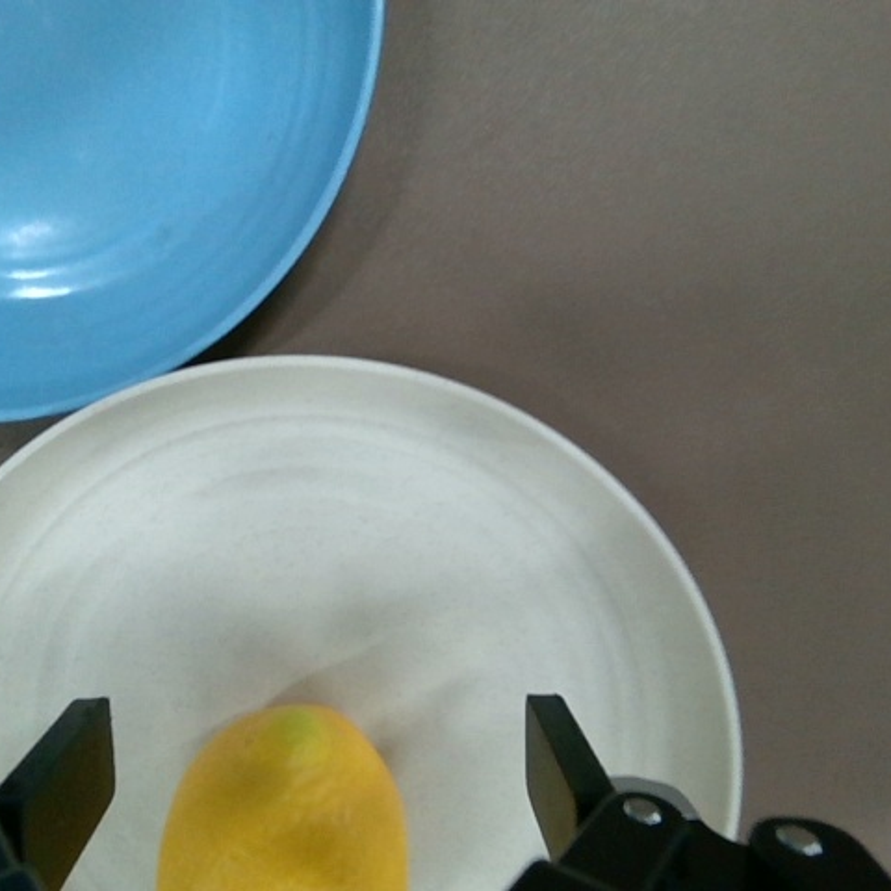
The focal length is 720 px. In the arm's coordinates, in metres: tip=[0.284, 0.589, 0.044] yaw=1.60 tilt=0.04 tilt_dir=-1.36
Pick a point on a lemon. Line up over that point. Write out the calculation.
Lemon: pixel (284, 806)
Going straight down, the gripper lands at: (331, 646)
Gap right in the image ≈ -0.008 m
Gap up in the image ≈ -0.019 m
Image right, in the arm's axes = (cos(yaw), sin(yaw)) = (cos(1.60), sin(1.60)) = (-0.029, 1.000)
Image up, in the arm's axes = (-sin(yaw), cos(yaw)) = (-1.000, -0.029)
Move = gap right × image right + gap up × image up = -0.008 × (-0.029, 1.000) + (-0.019) × (-1.000, -0.029) = (0.019, -0.007) m
Goal = tip + move = (0.284, 0.589) + (0.019, -0.007) = (0.303, 0.582) m
Length of the move = √(0.019² + (-0.007)²) = 0.02025 m
Lined up to begin with (within 0.02 m)? 0.02025 ≥ 0.02, so no
